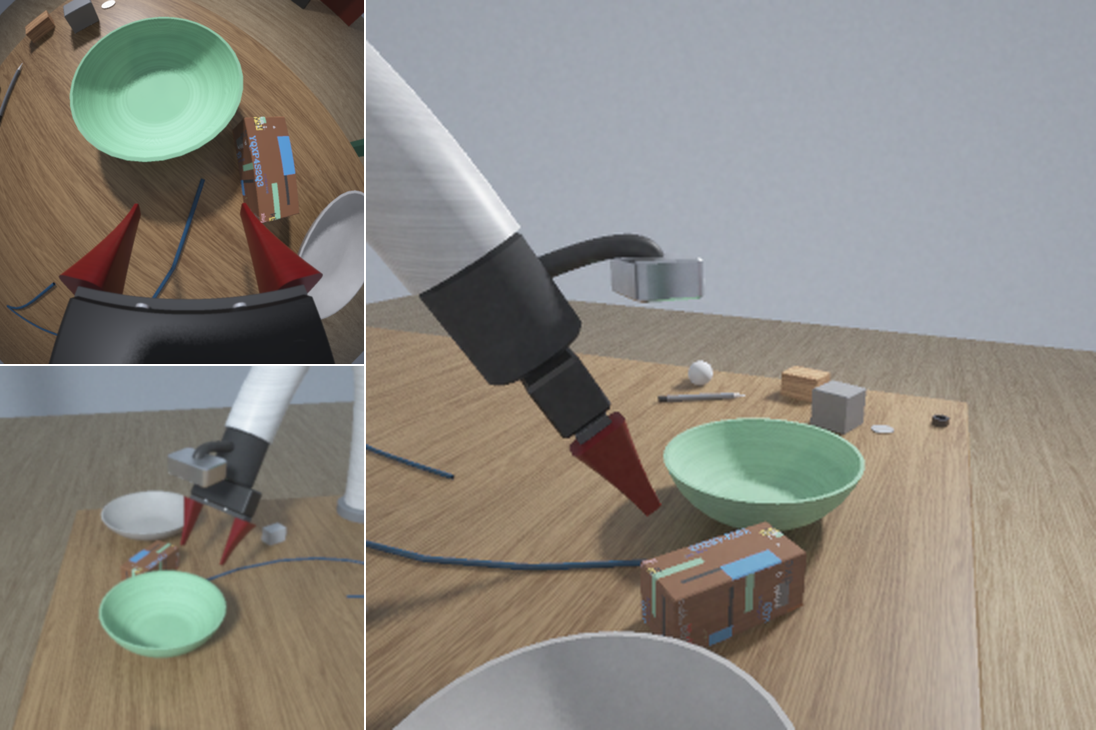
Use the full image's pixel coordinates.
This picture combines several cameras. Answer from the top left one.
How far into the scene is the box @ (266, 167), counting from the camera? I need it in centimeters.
The box @ (266, 167) sits 13.7 cm from the camera.
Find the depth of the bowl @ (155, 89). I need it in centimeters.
The bowl @ (155, 89) is at a depth of 17.2 cm.
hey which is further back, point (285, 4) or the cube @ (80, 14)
Between point (285, 4) and the cube @ (80, 14), the more distant from the lens is point (285, 4).
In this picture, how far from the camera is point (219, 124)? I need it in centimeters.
The distance between the lens and point (219, 124) is 13.5 cm.
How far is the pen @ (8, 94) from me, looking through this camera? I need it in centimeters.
From where the picture was taken, the pen @ (8, 94) is about 17.0 cm away.
